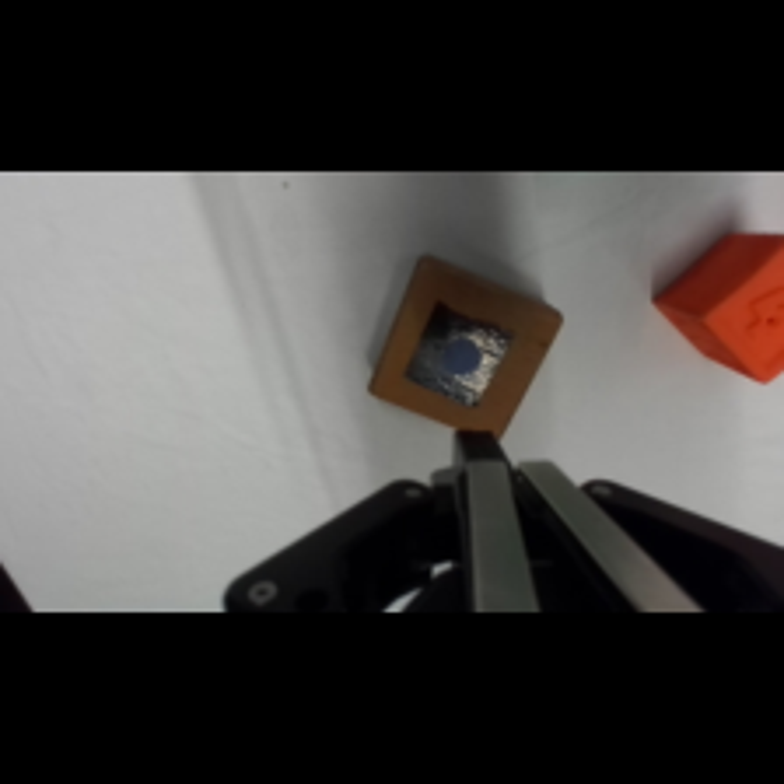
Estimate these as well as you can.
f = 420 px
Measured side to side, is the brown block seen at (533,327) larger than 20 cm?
No.
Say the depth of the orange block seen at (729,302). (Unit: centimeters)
22.2 cm.
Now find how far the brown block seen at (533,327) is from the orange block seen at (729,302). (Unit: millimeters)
99 mm.
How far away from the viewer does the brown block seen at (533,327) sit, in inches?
9.6 in.
